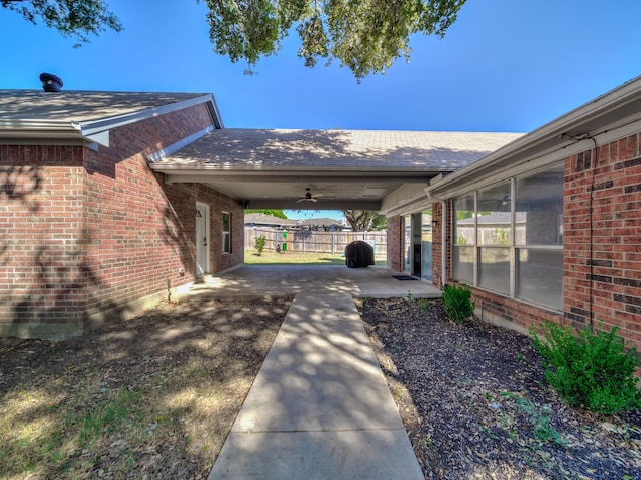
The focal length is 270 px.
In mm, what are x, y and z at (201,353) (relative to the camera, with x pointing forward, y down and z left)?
(3483, 1478, 1548)

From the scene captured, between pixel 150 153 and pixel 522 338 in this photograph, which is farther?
pixel 150 153

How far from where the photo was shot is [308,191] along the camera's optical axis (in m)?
8.99

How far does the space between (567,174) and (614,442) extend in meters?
2.76

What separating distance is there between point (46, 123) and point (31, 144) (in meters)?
0.64

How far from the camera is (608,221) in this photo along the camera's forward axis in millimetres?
2783

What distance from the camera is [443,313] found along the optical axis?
5119 millimetres

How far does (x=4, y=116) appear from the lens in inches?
153

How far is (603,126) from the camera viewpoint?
275cm

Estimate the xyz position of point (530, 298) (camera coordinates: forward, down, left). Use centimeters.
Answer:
(394, 87, -310)

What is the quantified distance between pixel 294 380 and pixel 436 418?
4.39 feet

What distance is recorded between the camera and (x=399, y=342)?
3913mm

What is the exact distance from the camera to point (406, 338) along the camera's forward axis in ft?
13.3

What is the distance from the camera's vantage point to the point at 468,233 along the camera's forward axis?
17.9 feet

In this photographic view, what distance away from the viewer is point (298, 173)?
6.14 metres

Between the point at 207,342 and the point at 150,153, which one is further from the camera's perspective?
the point at 150,153

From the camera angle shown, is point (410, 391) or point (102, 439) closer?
point (102, 439)

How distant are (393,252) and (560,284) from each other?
7232 mm

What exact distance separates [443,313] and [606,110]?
12.2ft

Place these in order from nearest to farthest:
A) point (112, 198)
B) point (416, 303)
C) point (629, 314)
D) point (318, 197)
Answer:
1. point (629, 314)
2. point (112, 198)
3. point (416, 303)
4. point (318, 197)

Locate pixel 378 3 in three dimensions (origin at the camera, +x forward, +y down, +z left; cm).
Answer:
(475, -421, -103)

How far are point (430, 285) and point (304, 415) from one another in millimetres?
5692

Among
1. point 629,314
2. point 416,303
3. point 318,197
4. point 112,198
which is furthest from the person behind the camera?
point 318,197
